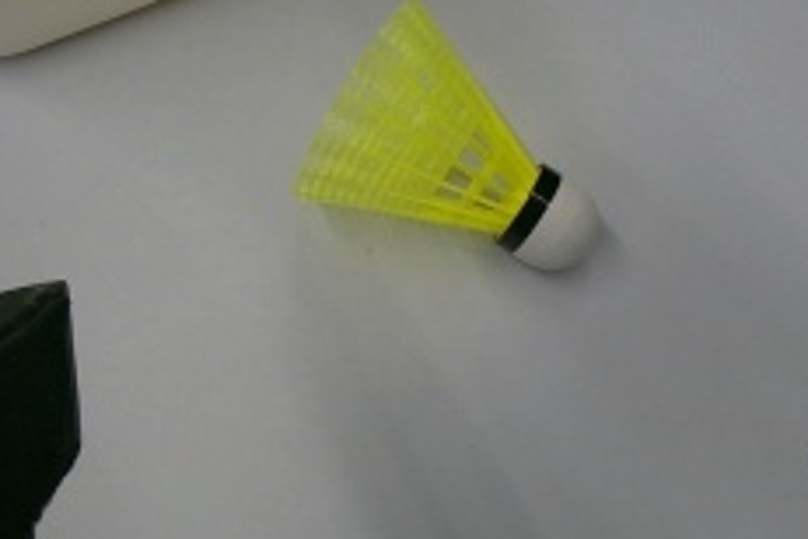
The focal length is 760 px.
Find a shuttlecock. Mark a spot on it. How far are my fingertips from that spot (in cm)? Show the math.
Where the fingertips would meet: pixel (429, 292), depth ≈ 11.2 cm
Shuttlecock: pixel (417, 155), depth ≈ 20.4 cm
Forward = object depth − fingertip depth = 20.4 − 11.2 = 9.2 cm
Right of the fingertips ≈ 0.4 cm
Down from the fingertips ≈ -3.1 cm
Distance = √(forward² + right² + down²) = √(9.2² + 0.4² + (-3.1)²) = 9.7 cm
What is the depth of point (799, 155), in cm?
23.7
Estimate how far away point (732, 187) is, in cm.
23.3
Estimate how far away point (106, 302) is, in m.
0.226
